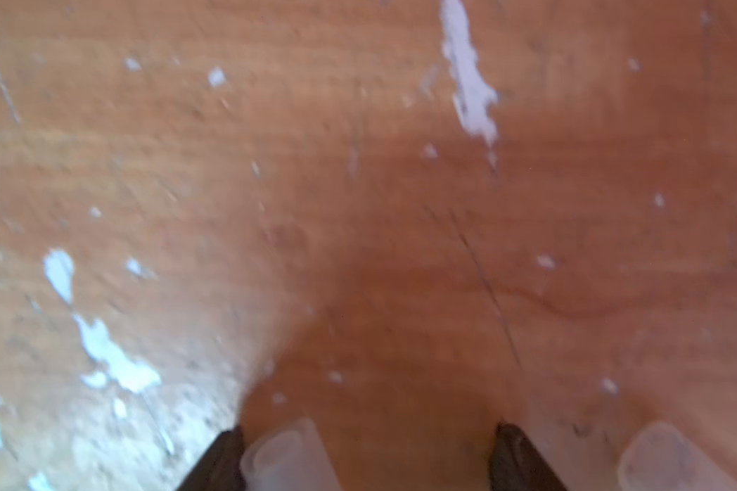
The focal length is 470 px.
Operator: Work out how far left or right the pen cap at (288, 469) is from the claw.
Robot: 15 mm left
